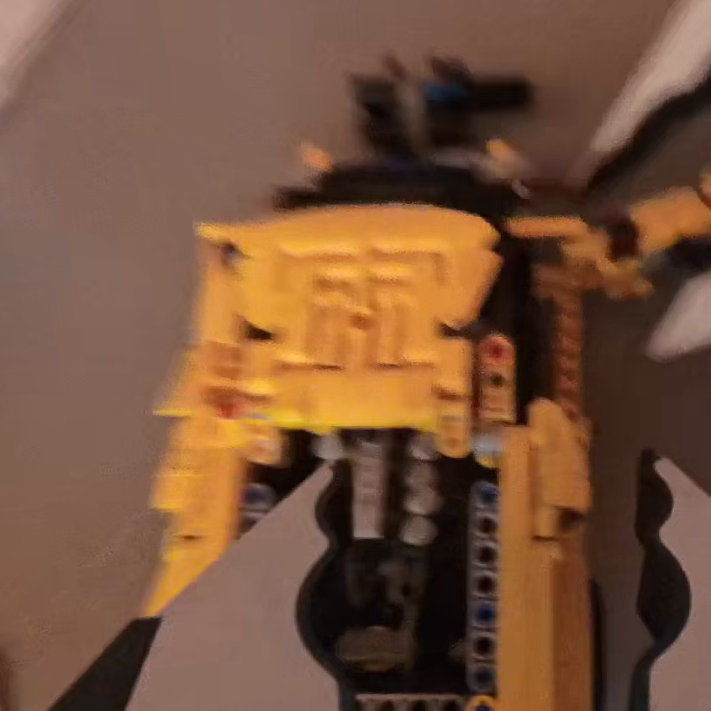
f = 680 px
> How far is the yellow brick-built car at 395,418 from where the picture was taken (m)? Leave out the unit.
0.180
> Give the depth of point 55,532 relative to the camera. (in m) Leave out the unit.
0.257
> Work out how far point 65,169 is from the camera's viewpoint. (in m) Leave out the unit.
0.330
